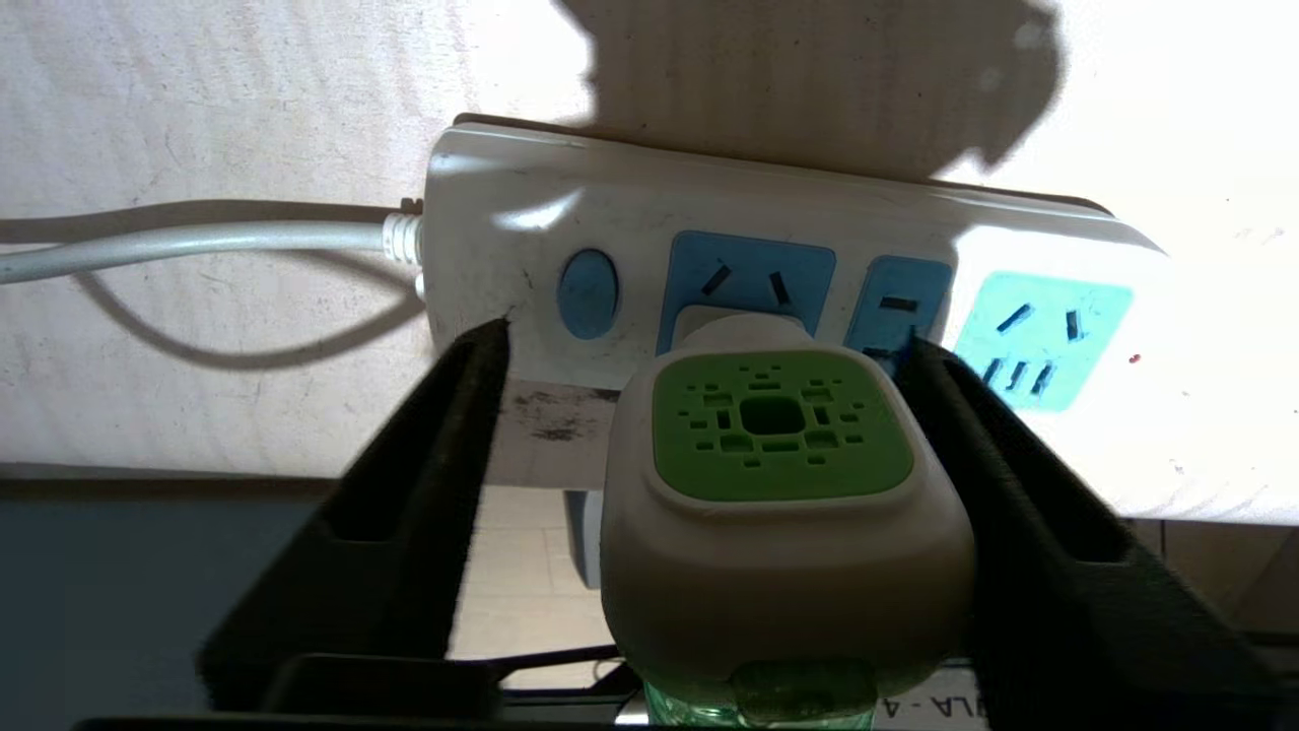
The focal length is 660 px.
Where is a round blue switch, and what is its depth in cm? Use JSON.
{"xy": [589, 280], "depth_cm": 14.0}
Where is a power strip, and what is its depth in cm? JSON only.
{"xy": [593, 235], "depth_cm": 13.7}
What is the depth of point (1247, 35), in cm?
14.1
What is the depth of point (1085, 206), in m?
0.163
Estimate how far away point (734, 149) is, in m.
0.155
